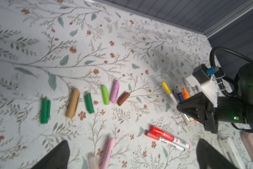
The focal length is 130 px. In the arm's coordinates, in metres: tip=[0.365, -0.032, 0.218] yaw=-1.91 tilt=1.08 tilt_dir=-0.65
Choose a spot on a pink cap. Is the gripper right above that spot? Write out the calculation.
Pink cap: pixel (107, 155)
Going straight down, the gripper lands at: (78, 152)
Offset right in the image ~ 0.055 m
Offset up in the image ~ -0.005 m
Image right, in the arm's axes = (cos(yaw), sin(yaw)) = (cos(-1.91), sin(-1.91)) = (-0.333, -0.943)
Image up, in the arm's axes = (-sin(yaw), cos(yaw)) = (0.943, -0.333)
Move = offset right * image right + offset up * image up = 0.055 * (-0.333, -0.943) + (-0.005) * (0.943, -0.333) = (-0.023, -0.050) m
Goal = tip + move = (0.365, -0.032) + (-0.023, -0.050) = (0.342, -0.082) m
Distance to move = sqrt((-0.023)**2 + (-0.050)**2) = 0.055 m
Lined up (within 0.02 m)? 0.055 >= 0.02, so no
